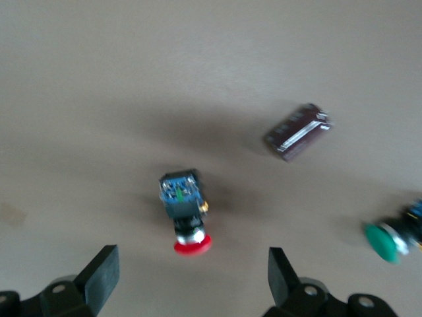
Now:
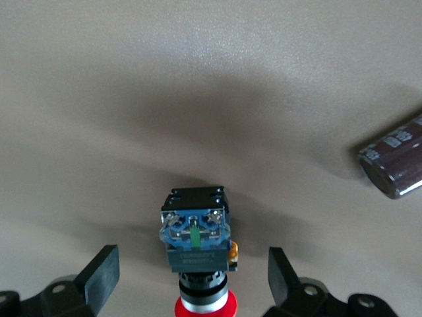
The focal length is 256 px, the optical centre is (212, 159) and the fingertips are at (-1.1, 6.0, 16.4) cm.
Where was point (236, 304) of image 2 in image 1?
[210, 240]
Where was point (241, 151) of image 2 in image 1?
[202, 146]
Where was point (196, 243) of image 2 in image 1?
[180, 199]
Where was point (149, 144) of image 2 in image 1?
[149, 146]
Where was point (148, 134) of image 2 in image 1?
[148, 140]
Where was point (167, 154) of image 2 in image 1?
[160, 151]
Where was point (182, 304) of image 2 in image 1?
[177, 240]
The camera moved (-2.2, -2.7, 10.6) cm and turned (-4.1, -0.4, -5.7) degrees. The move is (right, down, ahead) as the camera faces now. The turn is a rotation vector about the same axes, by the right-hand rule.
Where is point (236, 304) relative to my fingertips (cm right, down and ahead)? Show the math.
In image 1: (210, 240)
Lens distortion: small
Corrected for the turn = (210, 240) rotated by (4.1, 0.4, 5.7) degrees = (205, 220)
Disparity in y = 220 − 304 = -84 px
Pixels from centre = 220 − 159 = 61 px
Depth = (focal length × move down − pixels from centre × move ahead) ÷ disparity = (256 × (-2.7) − 61 × 10.6) ÷ (-84) = (-691.2 − 646.6) ÷ (-84) = -1337.8 ÷ (-84) = 15.9 cm
Right of the camera = (x − centre x) × depth ÷ focal length = (236 − 212) × 15.9 ÷ 256 = 1.5 cm
Down from the camera = (y − centre y) × depth ÷ focal length = (304 − 159) × 15.9 ÷ 256 = 9.0 cm
Offset = (right, down, depth) − fingertips = (1.5, 9.0, 15.9) − (-1.1, 6.0, 16.4) = (2.6, 3.0, -0.5) cm
Between the fingers? no
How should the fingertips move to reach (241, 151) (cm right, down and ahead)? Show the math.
In image 1: (202, 146)
Lens distortion: small
Corrected for the turn = (202, 146) rotated by (4.1, 0.4, 5.7) degrees = (206, 127)
Disparity in x = 206 − 241 = -35 px
Pixels from centre = 206 − 212 = -6 px
Depth = (focal length × move right − pixels from centre × move ahead) ÷ disparity = (256 × (-2.2) − (-6) × 10.6) ÷ (-35) = (-563.2 − (-63.6)) ÷ (-35) = -499.6 ÷ (-35) = 14.3 cm
Right of the camera = (x − centre x) × depth ÷ focal length = (241 − 212) × 14.3 ÷ 256 = 1.6 cm
Down from the camera = (y − centre y) × depth ÷ focal length = (151 − 159) × 14.3 ÷ 256 = -0.4 cm
Offset = (right, down, depth) − fingertips = (1.6, -0.4, 14.3) − (-1.1, 6.0, 16.4) = (2.7, -6.4, -2.1) cm
Between the fingers? no
